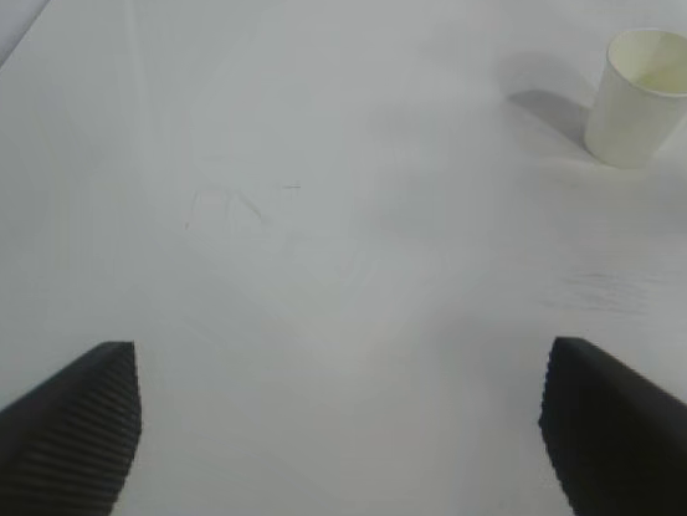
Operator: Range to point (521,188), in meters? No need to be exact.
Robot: 0.49 m
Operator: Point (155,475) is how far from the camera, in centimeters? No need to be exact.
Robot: 37 cm
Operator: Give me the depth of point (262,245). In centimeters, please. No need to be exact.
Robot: 46 cm
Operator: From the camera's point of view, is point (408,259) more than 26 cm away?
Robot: Yes
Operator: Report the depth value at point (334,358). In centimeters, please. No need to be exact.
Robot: 41 cm
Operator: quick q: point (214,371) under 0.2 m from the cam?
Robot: No
